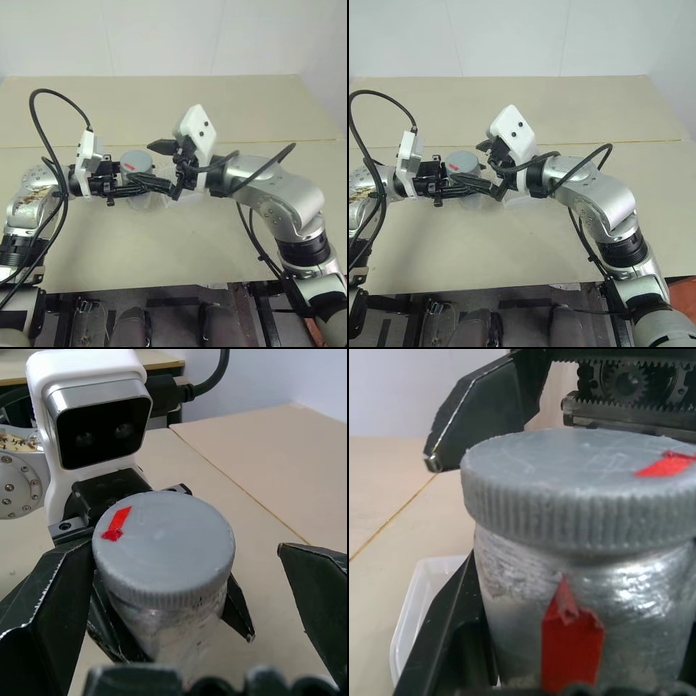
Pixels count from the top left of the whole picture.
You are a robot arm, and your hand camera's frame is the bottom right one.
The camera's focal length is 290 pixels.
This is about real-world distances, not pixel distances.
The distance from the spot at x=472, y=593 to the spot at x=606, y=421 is 0.09 m.
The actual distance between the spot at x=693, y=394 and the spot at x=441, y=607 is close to 0.11 m.
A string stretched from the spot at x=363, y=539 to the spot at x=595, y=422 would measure 0.32 m.
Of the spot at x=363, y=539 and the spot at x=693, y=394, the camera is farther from the spot at x=363, y=539.
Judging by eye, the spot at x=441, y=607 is 0.06 m from the camera.
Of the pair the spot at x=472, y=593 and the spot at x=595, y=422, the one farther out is the spot at x=595, y=422.
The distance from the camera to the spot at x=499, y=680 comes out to 0.07 m.
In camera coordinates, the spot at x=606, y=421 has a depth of 0.11 m.
